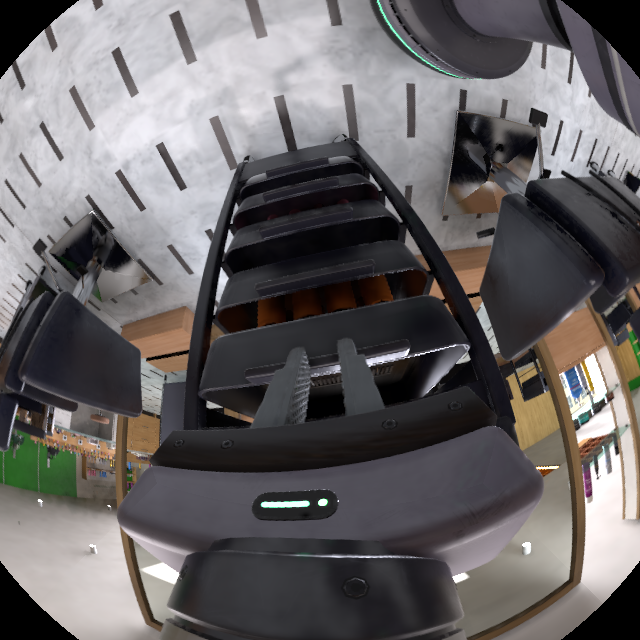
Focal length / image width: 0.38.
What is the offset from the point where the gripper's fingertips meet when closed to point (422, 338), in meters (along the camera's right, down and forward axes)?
(0.089, -0.012, 0.019)

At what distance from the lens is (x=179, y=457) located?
0.197 ft

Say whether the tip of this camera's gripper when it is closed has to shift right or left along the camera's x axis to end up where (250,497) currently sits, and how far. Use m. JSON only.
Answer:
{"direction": "left", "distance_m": 0.019}

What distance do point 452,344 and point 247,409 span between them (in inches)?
11.38

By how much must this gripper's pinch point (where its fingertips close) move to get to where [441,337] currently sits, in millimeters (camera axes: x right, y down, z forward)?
(107, -13, 15)

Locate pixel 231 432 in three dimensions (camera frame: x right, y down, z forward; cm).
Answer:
(-3.0, 3.8, 7.2)

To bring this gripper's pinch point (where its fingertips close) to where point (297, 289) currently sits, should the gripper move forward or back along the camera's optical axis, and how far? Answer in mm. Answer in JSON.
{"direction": "forward", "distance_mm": 95}

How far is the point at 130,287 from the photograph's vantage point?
101.6 cm

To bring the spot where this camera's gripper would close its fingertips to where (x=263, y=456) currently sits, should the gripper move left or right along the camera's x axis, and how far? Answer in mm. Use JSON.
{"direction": "left", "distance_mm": 19}

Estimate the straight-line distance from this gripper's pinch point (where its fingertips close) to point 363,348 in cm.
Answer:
3.2

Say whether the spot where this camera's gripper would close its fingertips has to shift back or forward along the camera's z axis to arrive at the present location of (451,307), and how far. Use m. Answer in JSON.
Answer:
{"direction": "forward", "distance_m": 0.076}

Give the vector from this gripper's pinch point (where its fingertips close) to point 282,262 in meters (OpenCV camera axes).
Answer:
(-0.053, -0.106, 0.132)

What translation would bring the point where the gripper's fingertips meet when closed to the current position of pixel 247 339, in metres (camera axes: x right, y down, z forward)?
(-0.077, -0.009, 0.054)

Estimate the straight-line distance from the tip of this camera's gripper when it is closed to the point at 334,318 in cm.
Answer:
6.0

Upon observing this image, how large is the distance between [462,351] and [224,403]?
0.930ft

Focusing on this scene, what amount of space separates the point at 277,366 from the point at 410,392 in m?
0.372

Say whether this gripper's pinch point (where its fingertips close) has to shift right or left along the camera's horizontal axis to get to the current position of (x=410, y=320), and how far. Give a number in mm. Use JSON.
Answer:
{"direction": "right", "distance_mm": 82}

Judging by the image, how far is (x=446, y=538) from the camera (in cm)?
2.6

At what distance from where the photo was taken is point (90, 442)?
2.350m

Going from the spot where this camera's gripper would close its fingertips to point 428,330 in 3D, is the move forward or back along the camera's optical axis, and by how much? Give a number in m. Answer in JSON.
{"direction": "forward", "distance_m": 0.023}
